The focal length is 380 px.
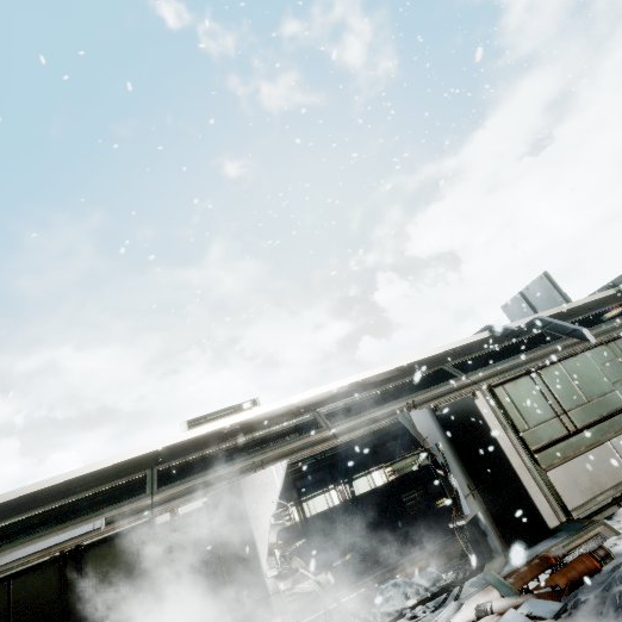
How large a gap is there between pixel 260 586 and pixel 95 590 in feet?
8.02

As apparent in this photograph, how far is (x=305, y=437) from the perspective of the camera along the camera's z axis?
802 centimetres

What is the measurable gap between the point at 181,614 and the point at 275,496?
219cm

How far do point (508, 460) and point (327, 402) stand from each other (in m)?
4.22

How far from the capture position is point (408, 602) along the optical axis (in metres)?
6.76

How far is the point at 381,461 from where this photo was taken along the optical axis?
15803 millimetres

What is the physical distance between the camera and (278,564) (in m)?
6.48

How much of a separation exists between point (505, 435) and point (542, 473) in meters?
0.89

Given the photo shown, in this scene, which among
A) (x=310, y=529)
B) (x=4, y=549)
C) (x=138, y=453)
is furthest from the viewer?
(x=310, y=529)

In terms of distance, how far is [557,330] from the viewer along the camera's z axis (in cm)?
1096

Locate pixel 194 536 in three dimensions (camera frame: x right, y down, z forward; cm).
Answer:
(-196, 376, 650)

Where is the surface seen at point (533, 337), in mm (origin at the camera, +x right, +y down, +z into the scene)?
(6625, 791, 11906)

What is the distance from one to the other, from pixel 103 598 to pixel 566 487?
836 centimetres

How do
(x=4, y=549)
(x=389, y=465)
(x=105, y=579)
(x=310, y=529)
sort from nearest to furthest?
(x=105, y=579) → (x=4, y=549) → (x=310, y=529) → (x=389, y=465)

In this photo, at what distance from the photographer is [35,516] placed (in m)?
7.49

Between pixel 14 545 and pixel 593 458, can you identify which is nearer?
pixel 14 545

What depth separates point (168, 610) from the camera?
6044mm

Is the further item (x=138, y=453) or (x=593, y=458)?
(x=138, y=453)

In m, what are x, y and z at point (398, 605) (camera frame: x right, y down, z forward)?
(1.45, 4.97, 6.86)

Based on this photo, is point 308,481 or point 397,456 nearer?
point 308,481

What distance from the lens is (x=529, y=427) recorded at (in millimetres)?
8398

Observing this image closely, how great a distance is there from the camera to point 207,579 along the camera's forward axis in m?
6.27

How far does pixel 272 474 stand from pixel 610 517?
21.2 feet
